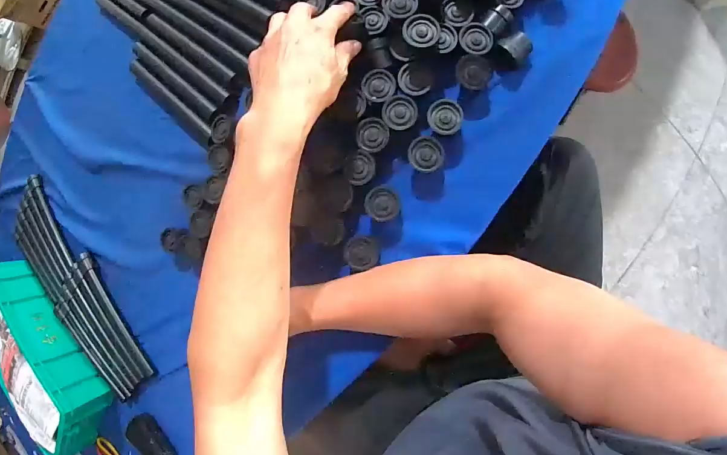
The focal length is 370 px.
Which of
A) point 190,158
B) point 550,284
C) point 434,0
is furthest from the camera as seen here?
point 190,158

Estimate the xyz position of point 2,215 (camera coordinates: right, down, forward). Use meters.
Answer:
(-0.914, -0.019, 0.605)

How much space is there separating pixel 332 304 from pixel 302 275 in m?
0.059

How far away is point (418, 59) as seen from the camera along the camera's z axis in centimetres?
34.9

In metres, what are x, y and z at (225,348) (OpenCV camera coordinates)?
(-0.098, 0.090, 0.246)

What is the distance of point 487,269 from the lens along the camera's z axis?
0.317 m

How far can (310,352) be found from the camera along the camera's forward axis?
0.399m

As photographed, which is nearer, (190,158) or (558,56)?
(558,56)

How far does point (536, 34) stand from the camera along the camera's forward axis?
32.7 cm

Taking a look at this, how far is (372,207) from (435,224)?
0.231 ft

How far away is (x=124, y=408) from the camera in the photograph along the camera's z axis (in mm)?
527

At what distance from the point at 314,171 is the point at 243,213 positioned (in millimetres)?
135

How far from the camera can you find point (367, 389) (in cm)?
53.9

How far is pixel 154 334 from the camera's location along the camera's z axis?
47.9 centimetres

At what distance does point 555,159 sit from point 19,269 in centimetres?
100.5

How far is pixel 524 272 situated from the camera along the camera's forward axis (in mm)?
300

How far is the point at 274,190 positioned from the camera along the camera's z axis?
10.56 inches

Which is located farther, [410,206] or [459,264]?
[410,206]

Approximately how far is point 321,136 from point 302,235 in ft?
0.356

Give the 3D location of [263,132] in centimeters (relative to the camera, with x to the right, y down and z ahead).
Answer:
(-7.6, -7.2, 26.9)

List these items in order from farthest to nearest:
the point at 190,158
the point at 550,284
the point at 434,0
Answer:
the point at 190,158, the point at 434,0, the point at 550,284

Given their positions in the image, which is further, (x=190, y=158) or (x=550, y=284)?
(x=190, y=158)

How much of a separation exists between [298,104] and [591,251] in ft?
1.382
